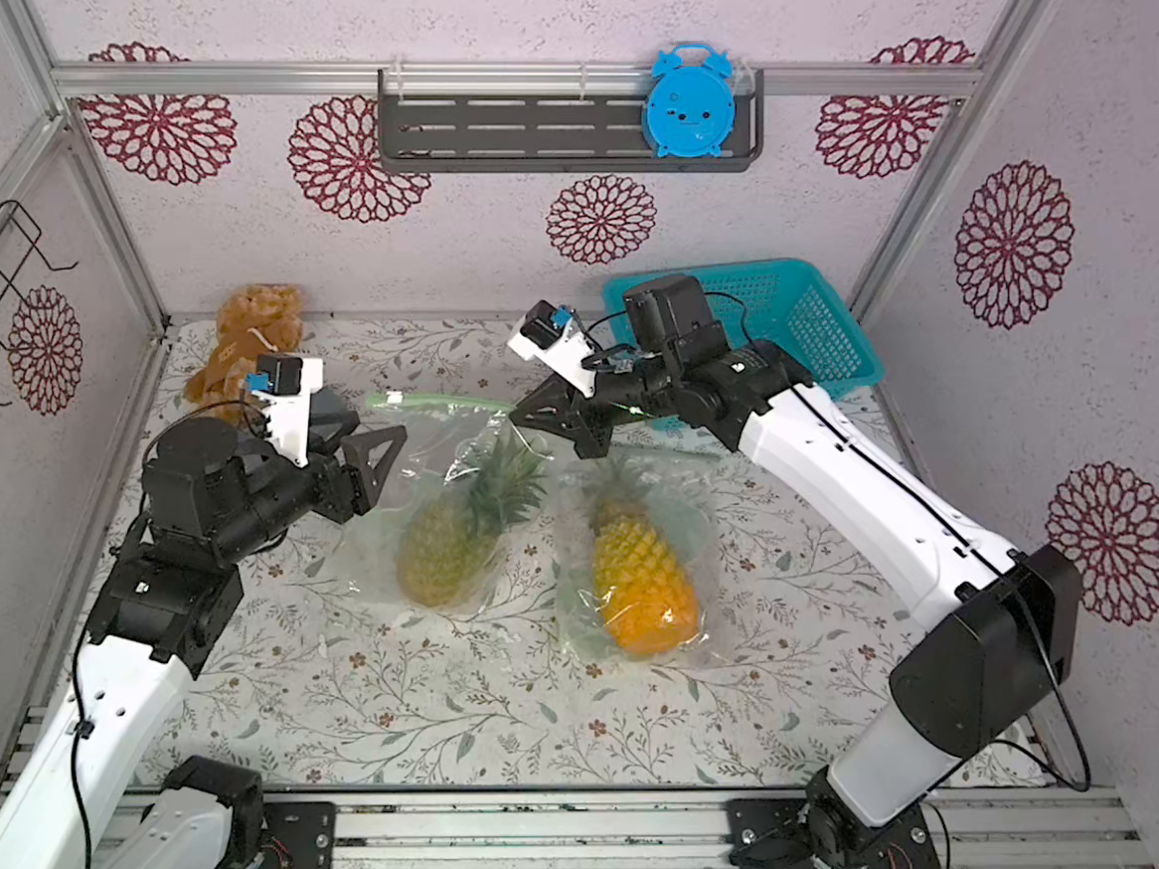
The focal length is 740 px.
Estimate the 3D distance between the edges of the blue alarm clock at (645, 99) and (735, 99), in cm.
10.8
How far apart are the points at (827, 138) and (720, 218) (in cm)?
17.9
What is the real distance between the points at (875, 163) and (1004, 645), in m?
0.845
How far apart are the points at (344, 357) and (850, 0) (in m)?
0.838
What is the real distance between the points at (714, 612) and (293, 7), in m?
0.901
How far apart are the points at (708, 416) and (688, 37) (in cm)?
58.5
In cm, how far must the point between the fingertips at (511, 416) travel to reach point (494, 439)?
3.1
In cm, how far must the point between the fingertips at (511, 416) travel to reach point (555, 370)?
10.5
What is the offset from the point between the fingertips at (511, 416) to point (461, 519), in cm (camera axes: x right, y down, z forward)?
-5.2, 11.8, 6.9
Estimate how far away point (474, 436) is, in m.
0.744
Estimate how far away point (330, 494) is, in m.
0.613
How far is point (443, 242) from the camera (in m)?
1.173
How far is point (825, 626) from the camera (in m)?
0.906
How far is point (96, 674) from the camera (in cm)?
47.8
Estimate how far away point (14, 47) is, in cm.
89.1
